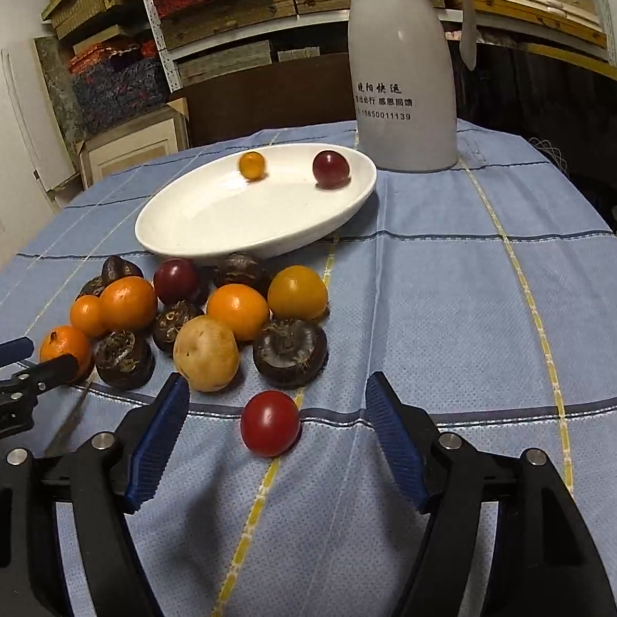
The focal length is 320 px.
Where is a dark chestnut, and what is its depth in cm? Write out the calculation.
Location: (292, 348)
Edge pixels: (253, 354), (327, 354)
Span in the image = 327 - 253 = 74 px
Physical span: about 4.0 cm
Depth = focal length * physical span / span in the image = 320 * 4.0 / 74 = 17.3 cm
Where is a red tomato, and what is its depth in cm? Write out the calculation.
Location: (272, 414)
Edge pixels: (240, 423), (300, 423)
Span in the image = 300 - 240 = 60 px
Physical span: about 2.8 cm
Depth = focal length * physical span / span in the image = 320 * 2.8 / 60 = 14.9 cm
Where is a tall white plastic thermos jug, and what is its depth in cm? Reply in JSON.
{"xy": [399, 54], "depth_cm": 26.2}
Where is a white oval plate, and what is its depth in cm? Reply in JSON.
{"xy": [208, 214], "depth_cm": 35.3}
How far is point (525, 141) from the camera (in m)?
0.350
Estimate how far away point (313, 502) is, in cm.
12.3
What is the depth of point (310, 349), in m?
0.168
